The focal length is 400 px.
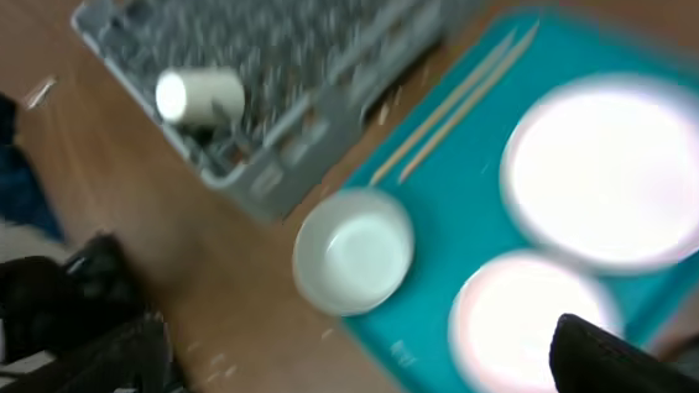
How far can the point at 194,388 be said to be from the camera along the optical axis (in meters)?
0.444

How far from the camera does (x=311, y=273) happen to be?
1.352 feet

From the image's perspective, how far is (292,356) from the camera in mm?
421

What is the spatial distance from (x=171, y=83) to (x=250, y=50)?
0.532 feet

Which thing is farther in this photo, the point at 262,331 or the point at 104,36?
the point at 104,36

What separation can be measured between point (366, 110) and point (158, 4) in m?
0.481

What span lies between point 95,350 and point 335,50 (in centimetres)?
51.8

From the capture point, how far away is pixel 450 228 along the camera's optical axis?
41.4 cm

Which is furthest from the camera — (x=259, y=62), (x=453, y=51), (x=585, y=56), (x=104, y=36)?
(x=104, y=36)

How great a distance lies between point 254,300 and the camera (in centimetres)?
46.0

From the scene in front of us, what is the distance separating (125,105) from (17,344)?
43.4 centimetres

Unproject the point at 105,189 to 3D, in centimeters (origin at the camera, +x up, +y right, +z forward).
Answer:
(1.0, -37.0, 61.4)

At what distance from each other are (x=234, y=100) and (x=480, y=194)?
0.321m

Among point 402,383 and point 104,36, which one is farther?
point 104,36

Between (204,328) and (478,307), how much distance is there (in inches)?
12.13

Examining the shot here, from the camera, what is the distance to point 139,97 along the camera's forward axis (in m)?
0.507

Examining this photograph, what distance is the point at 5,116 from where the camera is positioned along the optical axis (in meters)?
0.774

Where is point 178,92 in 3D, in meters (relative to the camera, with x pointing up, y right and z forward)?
(0.121, -0.197, 0.464)

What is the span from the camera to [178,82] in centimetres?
46.4

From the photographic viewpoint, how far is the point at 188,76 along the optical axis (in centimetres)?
47.3

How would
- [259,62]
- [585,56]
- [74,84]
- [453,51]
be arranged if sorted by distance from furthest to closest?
[74,84] → [259,62] → [453,51] → [585,56]

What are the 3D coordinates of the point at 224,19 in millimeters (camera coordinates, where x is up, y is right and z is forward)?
(284, -200, 638)

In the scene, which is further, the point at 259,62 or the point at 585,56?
the point at 259,62
